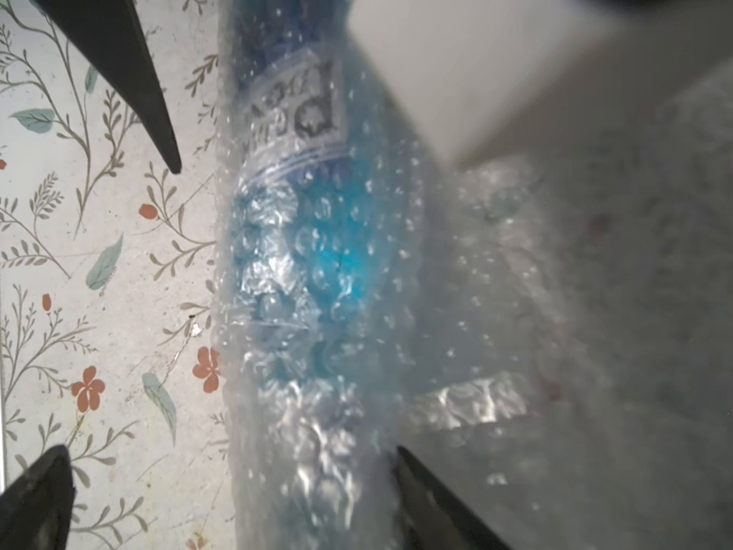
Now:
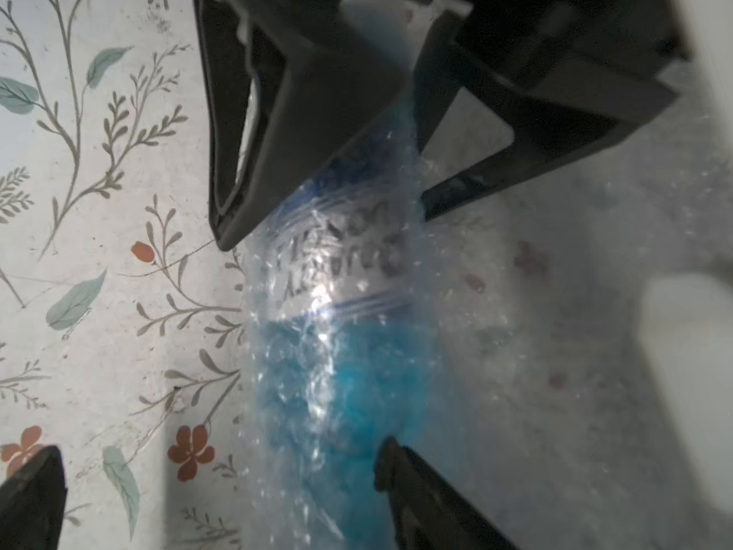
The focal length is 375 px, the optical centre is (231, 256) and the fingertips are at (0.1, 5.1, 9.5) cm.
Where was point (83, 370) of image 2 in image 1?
[118, 316]
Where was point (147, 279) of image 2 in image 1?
[155, 232]
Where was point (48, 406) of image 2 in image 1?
[98, 349]
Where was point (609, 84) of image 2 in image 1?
out of view
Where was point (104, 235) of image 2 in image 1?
[117, 206]
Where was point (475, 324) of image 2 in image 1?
[486, 190]
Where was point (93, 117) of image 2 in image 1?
[94, 116]
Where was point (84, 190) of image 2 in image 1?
[97, 176]
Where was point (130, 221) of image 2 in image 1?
[135, 189]
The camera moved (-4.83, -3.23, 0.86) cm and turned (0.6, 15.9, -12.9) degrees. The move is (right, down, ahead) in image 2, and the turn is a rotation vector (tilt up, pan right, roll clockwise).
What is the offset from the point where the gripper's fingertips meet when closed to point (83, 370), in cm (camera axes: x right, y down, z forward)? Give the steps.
In image 1: (118, 316)
Lens distortion: small
Without the rotation = (118, 316) rotated by (-0.6, -15.9, 12.9) degrees = (-22, 285)
Disparity in x = -22 - 83 = -105 px
Pixels from centre = -22 - 231 = -253 px
Depth = (focal length * move right - pixels from centre * move ahead) / disparity = (375 * (-4.83) - (-253) * 0.86) / (-105) = (-1811.25 - (-217.58)) / (-105) = -1593.67 / (-105) = 15.2 cm
Right of the camera ~ -6.0 cm
Down from the camera ~ 4.3 cm
Offset = (right, down, depth) - fingertips = (-6.0, 4.3, 15.2) - (0.1, 5.1, 9.5) = (-6.1, -0.8, 5.7) cm
Would closing now pinch that exact spot? no
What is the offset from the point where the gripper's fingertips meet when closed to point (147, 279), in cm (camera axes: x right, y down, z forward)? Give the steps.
In image 1: (155, 232)
Lens distortion: small
Without the rotation = (155, 232) rotated by (-0.6, -15.9, 12.9) degrees = (46, 203)
Disparity in x = 46 - 147 = -101 px
Pixels from centre = 46 - 231 = -185 px
Depth = (focal length * move right - pixels from centre * move ahead) / disparity = (375 * (-4.83) - (-185) * 0.86) / (-101) = (-1811.25 - (-159.1)) / (-101) = -1652.15 / (-101) = 16.4 cm
Right of the camera = (x - centre x) * depth / focal length = (147 - 231) * 16.4 / 375 = -3.7 cm
Down from the camera = (y - centre y) * depth / focal length = (279 - 256) * 16.4 / 375 = 1.0 cm
Offset = (right, down, depth) - fingertips = (-3.7, 1.0, 16.4) - (0.1, 5.1, 9.5) = (-3.8, -4.1, 6.9) cm
Would closing now pinch that exact spot? no
